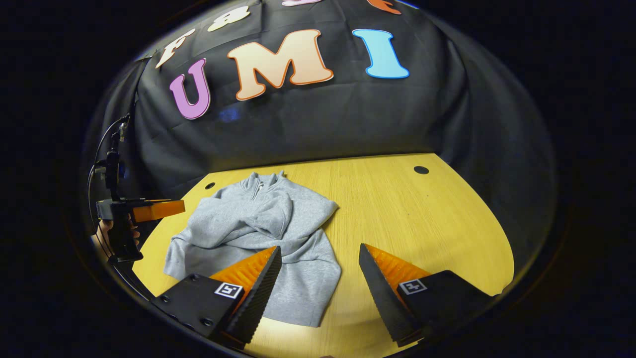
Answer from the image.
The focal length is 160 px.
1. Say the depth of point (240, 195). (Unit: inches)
Looks like 19.7 in.
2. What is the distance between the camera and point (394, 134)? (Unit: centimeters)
It's about 54.2 cm away.
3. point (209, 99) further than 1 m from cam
nope
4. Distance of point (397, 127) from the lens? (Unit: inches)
20.5 in or so.
